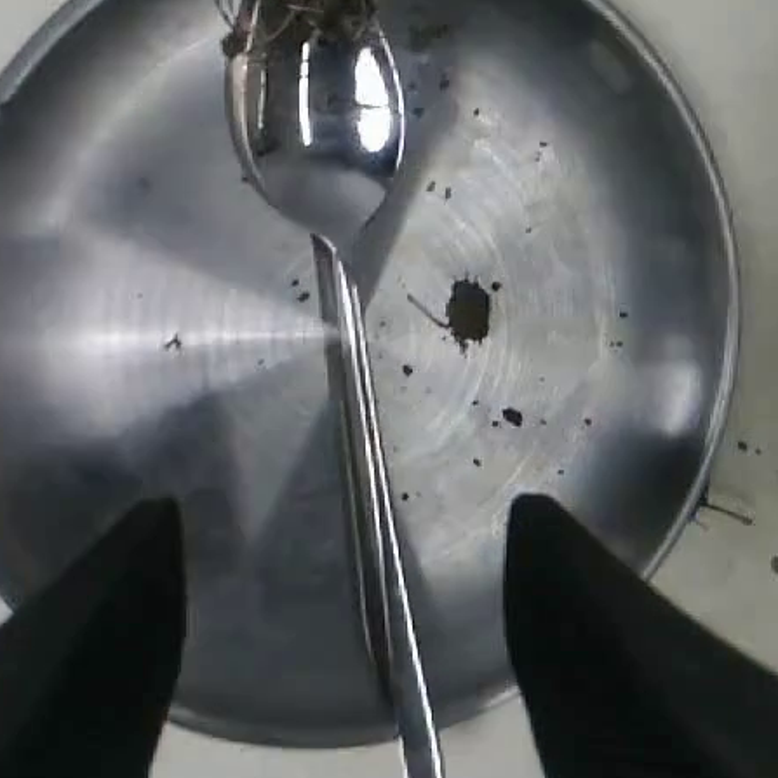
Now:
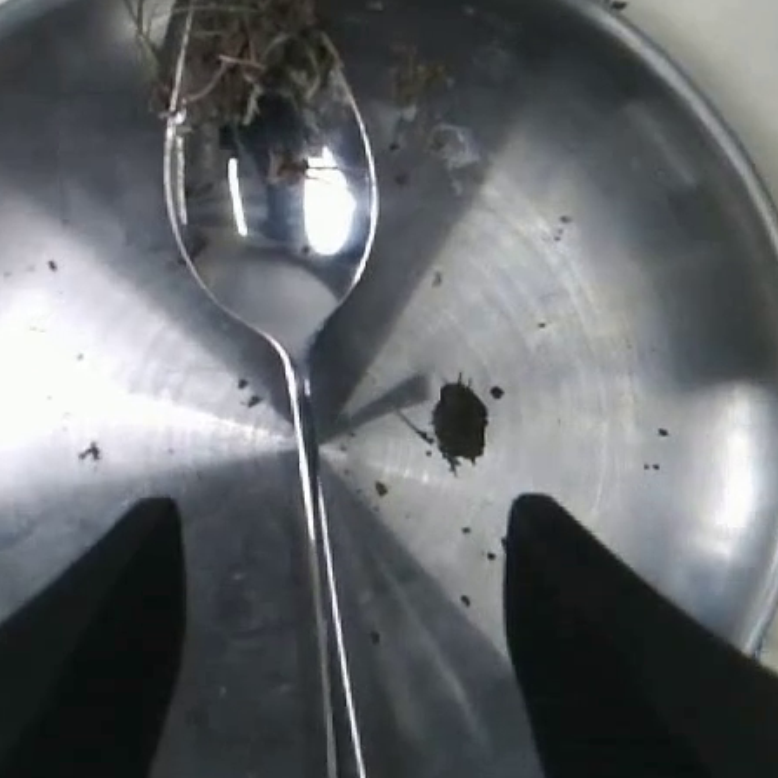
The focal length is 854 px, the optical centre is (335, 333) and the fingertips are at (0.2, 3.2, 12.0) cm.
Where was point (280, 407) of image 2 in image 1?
[325, 300]
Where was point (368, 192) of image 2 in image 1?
[397, 121]
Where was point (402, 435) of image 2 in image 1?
[423, 324]
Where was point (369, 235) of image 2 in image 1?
[398, 157]
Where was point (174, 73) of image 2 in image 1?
[250, 20]
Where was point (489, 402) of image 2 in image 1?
[491, 295]
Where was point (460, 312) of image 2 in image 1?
[466, 219]
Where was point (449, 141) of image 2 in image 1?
[455, 81]
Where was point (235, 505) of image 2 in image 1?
[291, 387]
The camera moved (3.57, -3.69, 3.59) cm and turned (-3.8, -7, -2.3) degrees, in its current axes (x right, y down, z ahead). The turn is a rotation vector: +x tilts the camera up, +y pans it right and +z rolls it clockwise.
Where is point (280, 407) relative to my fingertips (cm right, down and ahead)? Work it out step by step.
Match in image 1: (325, 300)
Lens distortion: small
Without the rotation = (325, 300) rotated by (3.8, 7, 2.3) degrees = (432, 244)
Shift in y = 244 - 407 = -163 px
Pixels from centre = 244 - 333 = -89 px
Depth = (focal length * move down - pixels from centre * move ahead) / shift = (854 * (-3.69) - (-89) * 3.59) / (-163) = (-3151.26 - (-319.51)) / (-163) = -2831.75 / (-163) = 17.4 cm
Right of the camera = (x - centre x) * depth / focal length = (280 - 335) * 17.4 / 854 = -1.1 cm
Down from the camera = (y - centre y) * depth / focal length = (407 - 333) * 17.4 / 854 = 1.5 cm
From the fingertips = (right, down, depth) - fingertips = (-1.1, 1.5, 17.4) - (0.2, 3.2, 12.0) = (-1.3, -1.7, 5.4) cm
Is that point where the fingertips would close? no
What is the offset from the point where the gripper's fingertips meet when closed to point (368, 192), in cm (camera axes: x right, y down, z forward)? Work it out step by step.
Match in image 1: (397, 121)
Lens distortion: small
Without the rotation = (397, 121) rotated by (3.8, 7, 2.3) degrees = (516, 60)
Shift in x = 516 - 368 = 148 px
Pixels from centre = 516 - 335 = 181 px
Depth = (focal length * move right - pixels from centre * move ahead) / shift = (854 * 3.57 - 181 * 3.59) / 148 = (3048.78 - 649.79) / 148 = 2398.99 / 148 = 16.2 cm
Right of the camera = (x - centre x) * depth / focal length = (368 - 335) * 16.2 / 854 = 0.6 cm
Down from the camera = (y - centre y) * depth / focal length = (192 - 333) * 16.2 / 854 = -2.7 cm
From the fingertips = (right, down, depth) - fingertips = (0.6, -2.7, 16.2) - (0.2, 3.2, 12.0) = (0.4, -5.9, 4.2) cm
Is that point where the fingertips would close? no
